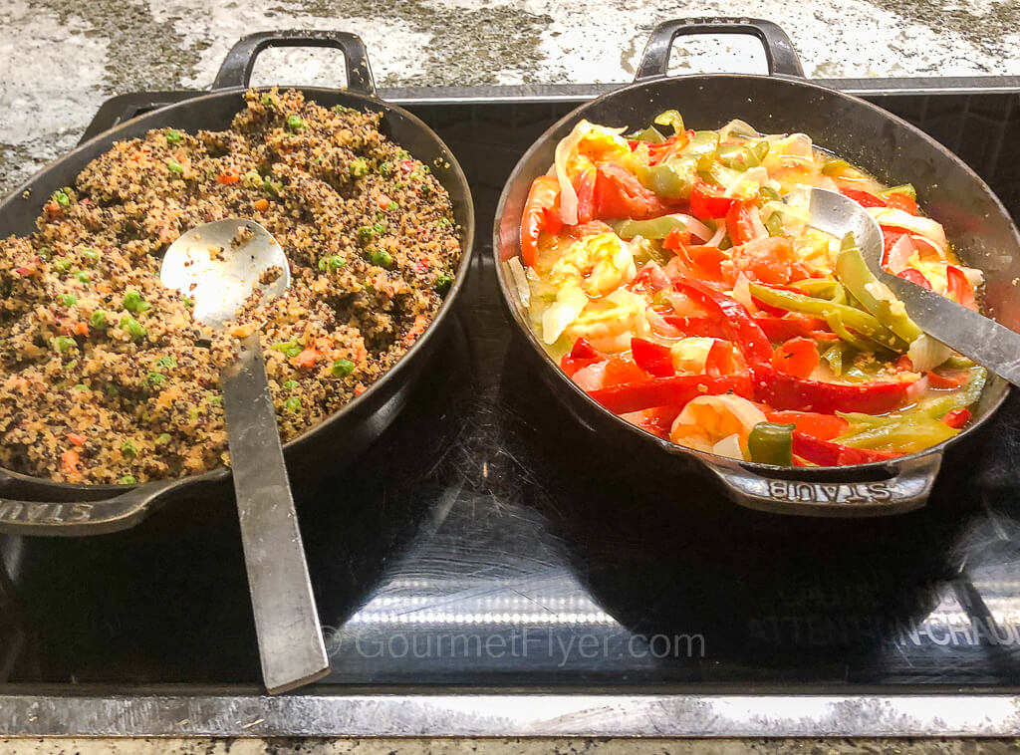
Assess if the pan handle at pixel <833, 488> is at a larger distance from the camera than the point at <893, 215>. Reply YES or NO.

NO.

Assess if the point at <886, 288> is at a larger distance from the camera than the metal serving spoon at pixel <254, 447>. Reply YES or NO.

YES.

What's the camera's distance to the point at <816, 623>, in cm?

Roughly 66.5 centimeters.

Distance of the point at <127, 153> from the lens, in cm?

Roughly 82.1 centimeters.

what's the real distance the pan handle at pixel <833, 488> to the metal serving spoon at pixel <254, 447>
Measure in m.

Roughly 0.325 meters.

